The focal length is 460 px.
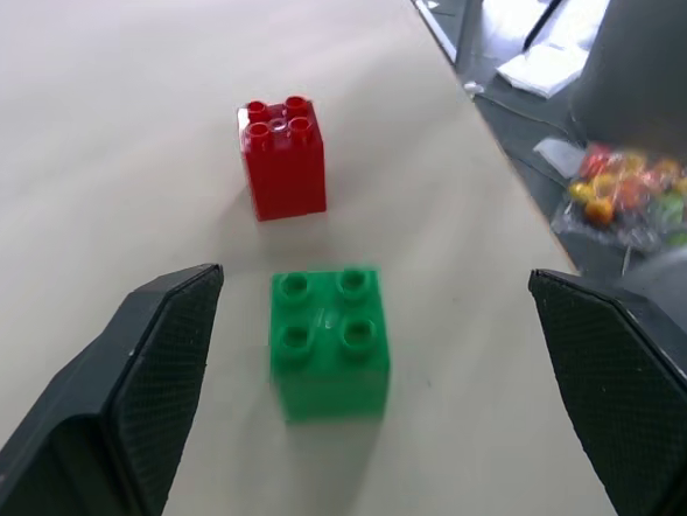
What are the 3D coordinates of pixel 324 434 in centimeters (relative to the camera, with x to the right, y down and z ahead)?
(-0.6, 5.4, 14.0)

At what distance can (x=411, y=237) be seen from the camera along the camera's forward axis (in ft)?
0.627

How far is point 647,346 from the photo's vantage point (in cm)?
6.7

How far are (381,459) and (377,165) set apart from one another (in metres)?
0.136

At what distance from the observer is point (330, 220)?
0.657 feet

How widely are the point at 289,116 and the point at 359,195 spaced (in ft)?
0.159

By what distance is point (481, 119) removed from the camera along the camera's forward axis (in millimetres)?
244

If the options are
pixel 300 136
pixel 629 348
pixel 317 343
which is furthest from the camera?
pixel 300 136

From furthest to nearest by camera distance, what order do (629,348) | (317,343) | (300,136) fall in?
(300,136) > (317,343) > (629,348)

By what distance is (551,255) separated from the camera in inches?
7.14

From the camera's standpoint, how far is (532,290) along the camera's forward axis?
10.5 cm

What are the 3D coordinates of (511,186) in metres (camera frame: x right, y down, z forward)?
(0.077, -0.033, 0.209)

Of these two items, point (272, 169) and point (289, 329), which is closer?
point (289, 329)

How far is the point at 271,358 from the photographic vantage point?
119 mm

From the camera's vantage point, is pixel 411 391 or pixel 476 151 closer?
pixel 411 391

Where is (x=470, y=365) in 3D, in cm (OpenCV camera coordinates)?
(4.1, 3.5, 14.9)

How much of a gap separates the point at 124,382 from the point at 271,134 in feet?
0.434

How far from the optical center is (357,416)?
0.141m

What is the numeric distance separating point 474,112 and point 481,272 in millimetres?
112

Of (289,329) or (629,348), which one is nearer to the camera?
(629,348)

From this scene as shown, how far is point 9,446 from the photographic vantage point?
5.5 centimetres

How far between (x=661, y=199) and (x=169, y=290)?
1.237m
